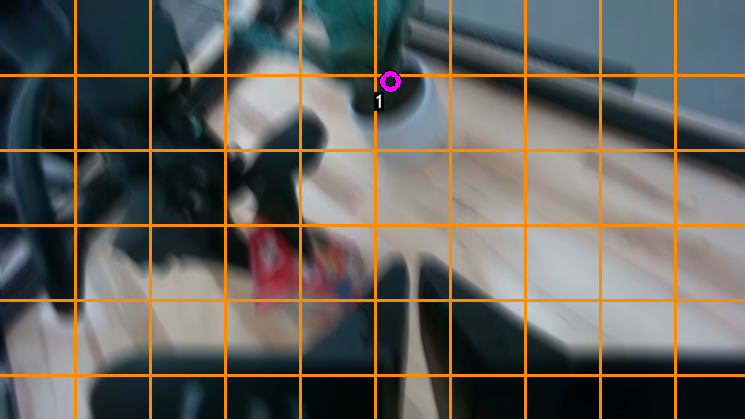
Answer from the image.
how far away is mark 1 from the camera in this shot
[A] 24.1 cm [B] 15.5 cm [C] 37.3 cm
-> C
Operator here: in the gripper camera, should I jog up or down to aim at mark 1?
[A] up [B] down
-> A
